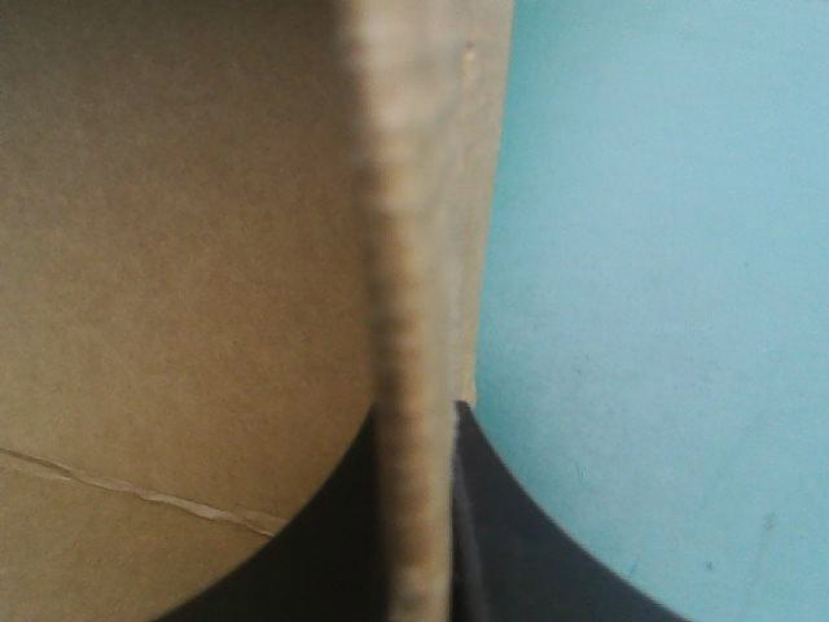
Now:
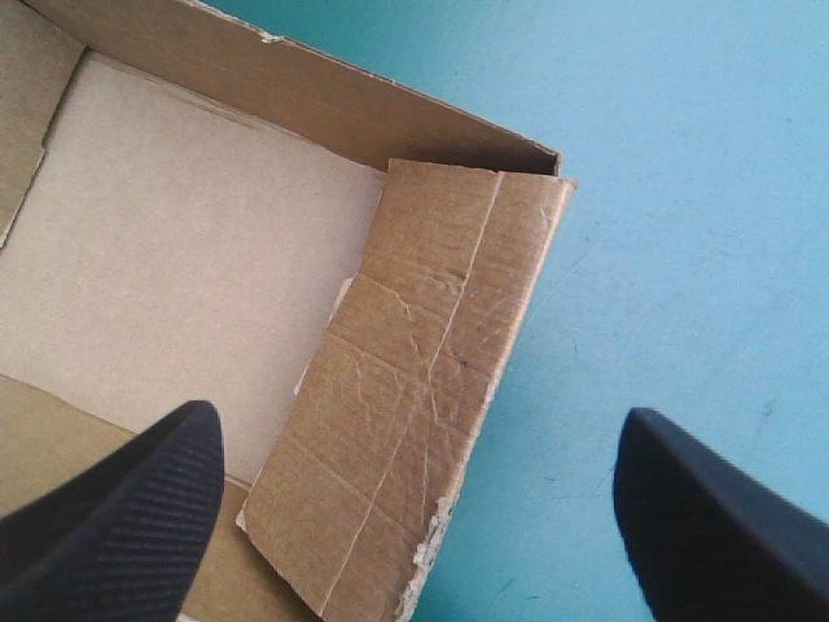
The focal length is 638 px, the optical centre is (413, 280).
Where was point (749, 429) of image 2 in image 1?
[759, 542]
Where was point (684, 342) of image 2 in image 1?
[685, 458]
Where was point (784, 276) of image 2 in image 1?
[771, 392]
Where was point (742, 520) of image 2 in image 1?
on the gripper
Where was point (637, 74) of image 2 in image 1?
[615, 224]
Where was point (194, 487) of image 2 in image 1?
on the gripper
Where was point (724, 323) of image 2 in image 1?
[721, 438]
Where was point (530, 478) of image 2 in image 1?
hidden
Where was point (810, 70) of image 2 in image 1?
[766, 212]
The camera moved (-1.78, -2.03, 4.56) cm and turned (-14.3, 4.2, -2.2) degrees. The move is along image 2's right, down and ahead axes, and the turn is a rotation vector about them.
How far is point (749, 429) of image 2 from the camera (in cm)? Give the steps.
Match in image 1: (759, 542)
Lens distortion: small
With the camera's turn undone = (759, 542) rotated by (14.3, -4.2, 2.2) degrees = (674, 375)
Shift in x = 674 - 749 = -75 px
Pixels from centre = 674 - 413 = 261 px
Depth = (focal length · move right - pixels from centre · move ahead) / shift = (638 · (-1.78) - 261 · 4.56) / (-75) = (-1135.64 - 1190.16) / (-75) = -2325.8 / (-75) = 31.0 cm
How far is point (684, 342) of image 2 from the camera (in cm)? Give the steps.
Match in image 1: (685, 458)
Lens distortion: small
With the camera's turn undone = (685, 458) rotated by (14.3, -4.2, 2.2) degrees = (619, 301)
Shift in x = 619 - 684 = -65 px
Pixels from centre = 619 - 413 = 206 px
Depth = (focal length · move right - pixels from centre · move ahead) / shift = (638 · (-1.78) - 206 · 4.56) / (-65) = (-1135.64 - 939.36) / (-65) = -2075 / (-65) = 31.9 cm
